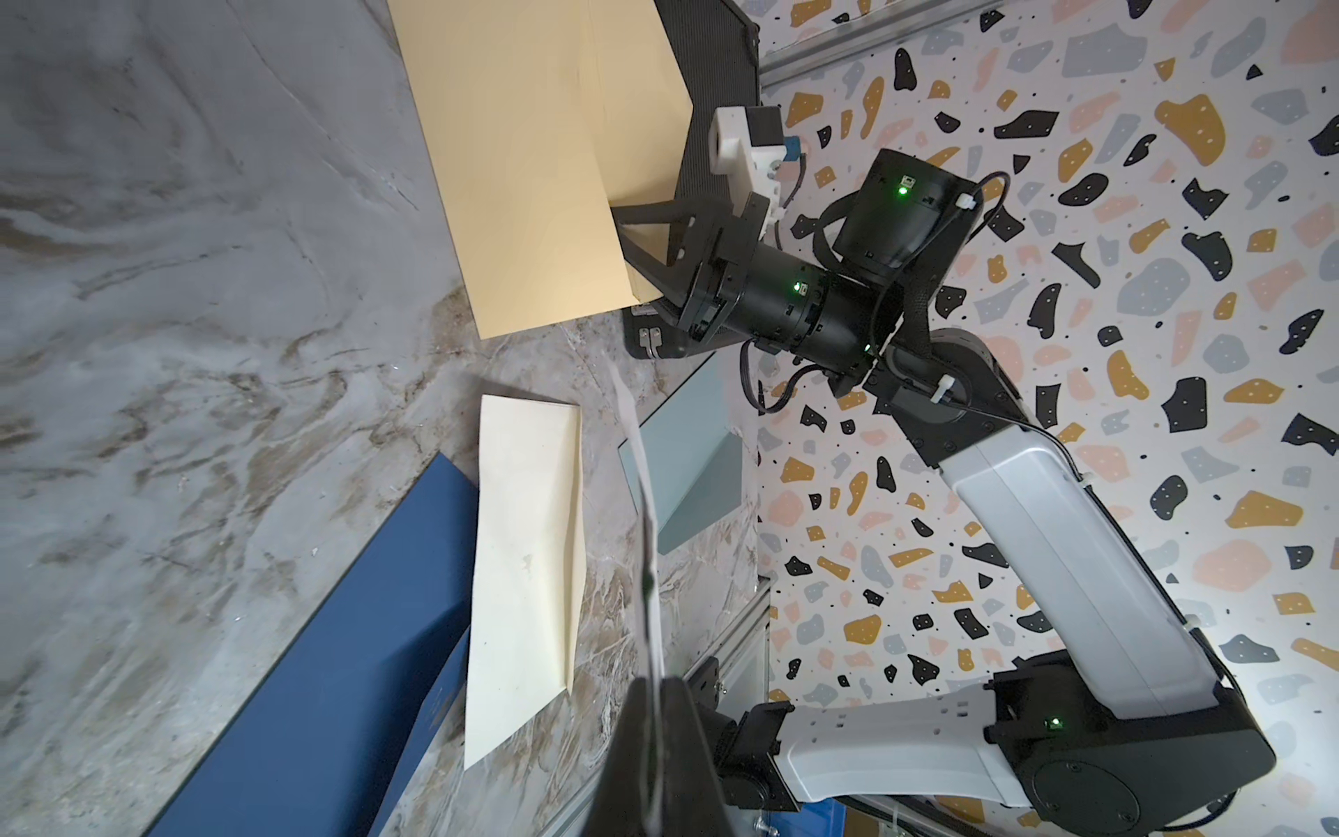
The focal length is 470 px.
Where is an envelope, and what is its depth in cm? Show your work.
Pixel: (551, 94)
Edge pixels: (435, 172), (691, 104)
Size in pixels = sqrt((691 - 435)^2 + (172 - 104)^2) = 265 px
Real size: about 16.3 cm
Distance from the camera = focal length * real size / size in pixels = 470 * 16.3 / 265 = 28.9 cm
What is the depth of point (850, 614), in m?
0.73
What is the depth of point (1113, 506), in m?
0.56
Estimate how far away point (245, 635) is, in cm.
21.2
